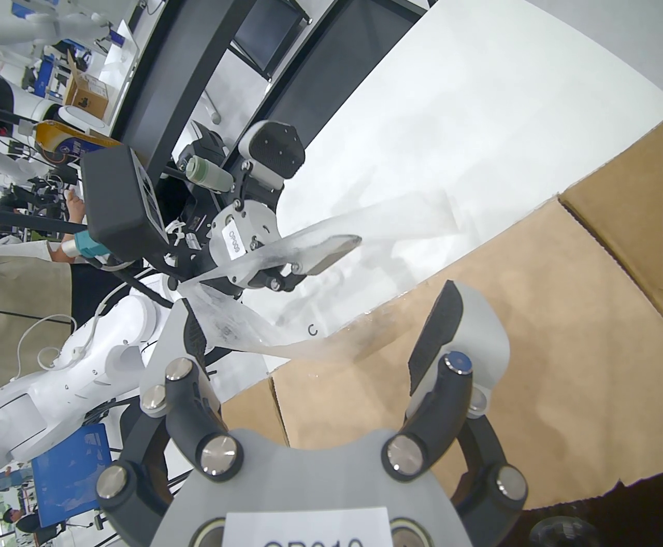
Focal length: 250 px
Prompt: Report the depth value at point (236, 204). Give it in inches. Tell me briefly.
Response: Estimated at 8.4 inches.

Prompt: Under 20 inches from the camera, point (287, 68)?
Response: Nope

Prompt: How far into the scene is point (434, 331), counting from the camera in inches? Answer in a sentence.
Response: The depth is 3.5 inches.

Prompt: Judging by depth only, is point (457, 425) nearer to the viewer than point (460, 139)?
Response: Yep

Prompt: What's the depth of point (532, 357) in this frame in inches? Answer in a sentence.
Response: The depth is 4.5 inches.

Prompt: How far does point (491, 188) sit from point (236, 204) in inches? Tell me briefly.
Response: Somewhere around 10.6 inches.

Prompt: What is the depth value of point (491, 188) in inches? Tell me briefly.
Response: Approximately 10.7 inches.

Prompt: Quick check: how far is point (287, 68) from point (434, 331) in inches? Tell me briefly.
Response: 37.7 inches or so.

